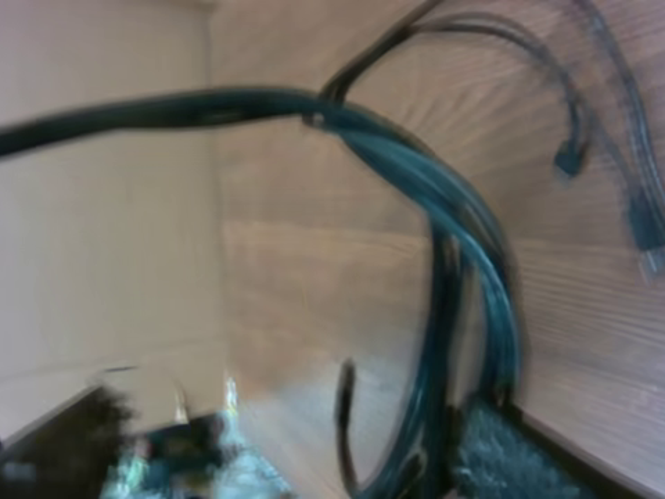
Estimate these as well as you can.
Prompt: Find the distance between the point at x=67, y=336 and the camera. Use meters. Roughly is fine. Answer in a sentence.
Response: The depth is 0.72 m.

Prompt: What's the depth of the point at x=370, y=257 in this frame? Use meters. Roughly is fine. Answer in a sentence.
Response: It's roughly 0.49 m from the lens.

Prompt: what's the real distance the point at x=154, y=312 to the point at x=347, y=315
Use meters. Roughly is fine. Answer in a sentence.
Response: I'd say 0.43 m.

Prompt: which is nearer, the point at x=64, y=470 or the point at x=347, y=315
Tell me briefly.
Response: The point at x=64, y=470, I think.

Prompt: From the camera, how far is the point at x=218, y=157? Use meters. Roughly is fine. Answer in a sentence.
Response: The depth is 0.82 m.

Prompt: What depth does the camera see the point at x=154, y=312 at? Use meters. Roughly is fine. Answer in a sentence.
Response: That's 0.80 m.

